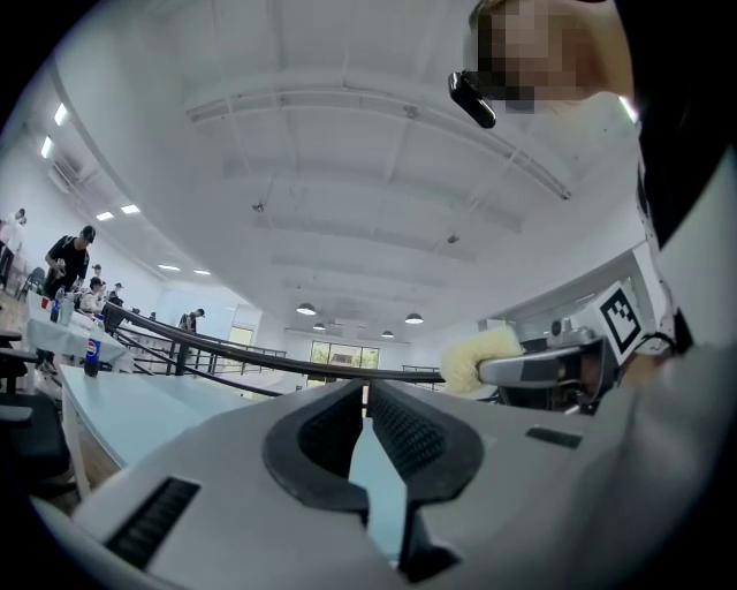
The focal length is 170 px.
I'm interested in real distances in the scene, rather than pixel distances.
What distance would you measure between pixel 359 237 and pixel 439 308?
427.7 cm

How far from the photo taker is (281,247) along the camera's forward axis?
4.481m

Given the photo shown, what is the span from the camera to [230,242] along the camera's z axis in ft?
10.227

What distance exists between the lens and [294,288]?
20.410 feet

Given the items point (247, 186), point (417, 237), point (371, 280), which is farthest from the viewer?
point (371, 280)

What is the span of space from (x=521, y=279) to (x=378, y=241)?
339.2 cm

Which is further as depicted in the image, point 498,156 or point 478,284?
point 478,284

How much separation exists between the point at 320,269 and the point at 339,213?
2.066m

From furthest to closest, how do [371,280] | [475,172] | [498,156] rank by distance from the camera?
[371,280] → [475,172] → [498,156]

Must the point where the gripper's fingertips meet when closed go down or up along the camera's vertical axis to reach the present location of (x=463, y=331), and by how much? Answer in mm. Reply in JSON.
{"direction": "down", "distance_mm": 1050}

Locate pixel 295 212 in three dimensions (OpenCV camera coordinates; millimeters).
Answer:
(-1555, -1794, 3406)

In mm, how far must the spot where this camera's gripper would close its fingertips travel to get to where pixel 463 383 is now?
108

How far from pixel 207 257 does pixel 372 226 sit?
3.419 m

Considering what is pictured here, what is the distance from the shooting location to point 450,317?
18.843 feet

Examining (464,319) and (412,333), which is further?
(412,333)

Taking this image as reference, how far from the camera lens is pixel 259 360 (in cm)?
98.2

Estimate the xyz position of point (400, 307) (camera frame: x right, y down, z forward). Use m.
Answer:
(1.321, 0.463, 6.999)

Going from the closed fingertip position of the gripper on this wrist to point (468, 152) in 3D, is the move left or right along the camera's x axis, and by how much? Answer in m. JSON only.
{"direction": "right", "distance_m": 1.417}

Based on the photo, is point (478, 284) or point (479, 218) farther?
point (478, 284)

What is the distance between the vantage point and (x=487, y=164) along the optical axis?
6.360 feet

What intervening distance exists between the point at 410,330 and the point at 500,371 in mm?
8566

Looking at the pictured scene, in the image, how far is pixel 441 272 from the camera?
4993 mm

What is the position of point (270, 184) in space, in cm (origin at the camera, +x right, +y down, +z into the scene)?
(-173.6, -197.7, 257.2)

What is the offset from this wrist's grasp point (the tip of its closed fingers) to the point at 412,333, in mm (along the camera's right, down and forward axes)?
(2171, 1776, 8062)

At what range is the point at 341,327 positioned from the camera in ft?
24.790

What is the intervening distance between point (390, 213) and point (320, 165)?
1.579m

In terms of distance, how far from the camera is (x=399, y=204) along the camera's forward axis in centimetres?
303.2
